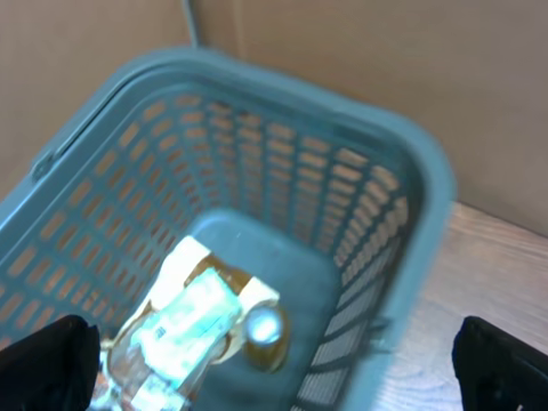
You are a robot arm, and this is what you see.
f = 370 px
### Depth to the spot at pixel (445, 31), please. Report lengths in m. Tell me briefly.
0.398 m from the camera.

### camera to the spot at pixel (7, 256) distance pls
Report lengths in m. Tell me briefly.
0.281 m from the camera.

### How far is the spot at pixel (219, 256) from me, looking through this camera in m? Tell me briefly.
0.510 m or so.

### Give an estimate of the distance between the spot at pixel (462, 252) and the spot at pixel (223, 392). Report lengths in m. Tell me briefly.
roughly 0.379 m

